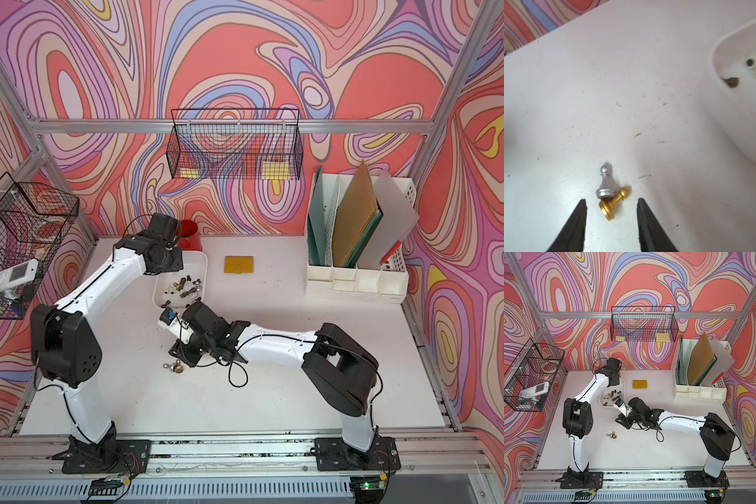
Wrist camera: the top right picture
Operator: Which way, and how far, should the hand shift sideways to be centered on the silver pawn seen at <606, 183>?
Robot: 1.0cm left.
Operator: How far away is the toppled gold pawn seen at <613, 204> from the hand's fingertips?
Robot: 9.4cm.
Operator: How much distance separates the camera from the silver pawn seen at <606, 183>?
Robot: 19.4cm.
